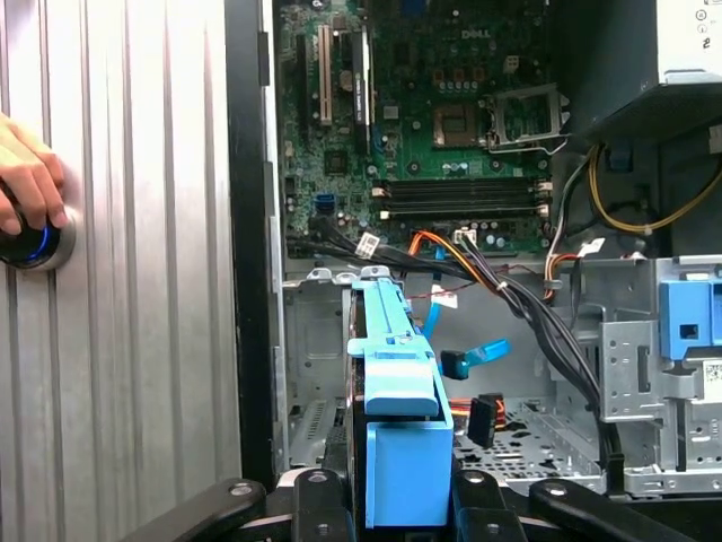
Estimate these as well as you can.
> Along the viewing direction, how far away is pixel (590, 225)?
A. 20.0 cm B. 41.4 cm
B
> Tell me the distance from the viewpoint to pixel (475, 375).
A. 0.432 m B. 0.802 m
A
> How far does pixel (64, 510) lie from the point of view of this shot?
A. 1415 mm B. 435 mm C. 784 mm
B
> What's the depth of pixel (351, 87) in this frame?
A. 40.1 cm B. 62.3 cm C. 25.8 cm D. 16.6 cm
A
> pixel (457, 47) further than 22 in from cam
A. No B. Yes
A
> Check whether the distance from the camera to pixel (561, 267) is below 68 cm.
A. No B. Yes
B
